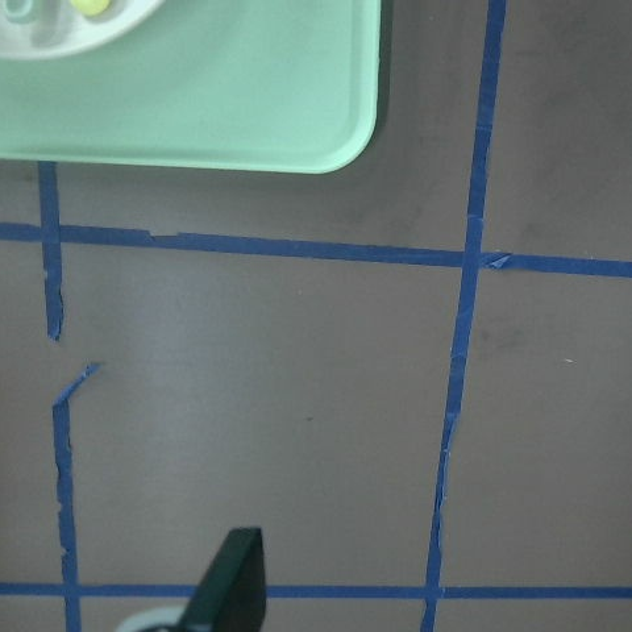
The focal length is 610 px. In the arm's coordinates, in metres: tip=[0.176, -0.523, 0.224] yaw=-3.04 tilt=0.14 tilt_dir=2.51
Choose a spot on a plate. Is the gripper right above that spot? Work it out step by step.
Plate: at (62, 32)
Spot straight below the gripper: (385, 341)
Gap right in the image ~ -0.165 m
Gap up in the image ~ 0.177 m
Image right, in the arm's axes = (cos(yaw), sin(yaw)) = (cos(-3.04), sin(-3.04)) = (-0.995, -0.101)
Image up, in the arm's axes = (-sin(yaw), cos(yaw)) = (0.101, -0.995)
Move = gap right * image right + gap up * image up = -0.165 * (-0.995, -0.101) + 0.177 * (0.101, -0.995) = (0.182, -0.159) m
Goal = tip + move = (0.176, -0.523) + (0.182, -0.159) = (0.358, -0.682) m
Distance to move = sqrt(0.182**2 + (-0.159)**2) = 0.242 m
Lined up (within 0.02 m)? 0.242 >= 0.02, so no
